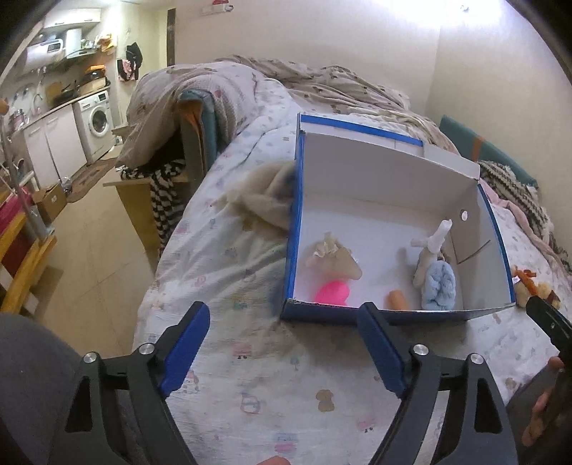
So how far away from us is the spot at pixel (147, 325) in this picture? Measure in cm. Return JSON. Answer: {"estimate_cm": 22.4}
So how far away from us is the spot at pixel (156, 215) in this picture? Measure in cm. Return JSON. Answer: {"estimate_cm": 67.5}
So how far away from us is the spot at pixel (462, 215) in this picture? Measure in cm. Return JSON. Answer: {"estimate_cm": 32.1}
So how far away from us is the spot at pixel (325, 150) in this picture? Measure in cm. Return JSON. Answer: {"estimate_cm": 29.2}
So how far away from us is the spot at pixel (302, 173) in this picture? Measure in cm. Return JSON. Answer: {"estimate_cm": 23.7}
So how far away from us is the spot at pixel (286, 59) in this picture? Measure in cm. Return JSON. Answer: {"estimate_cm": 115.8}
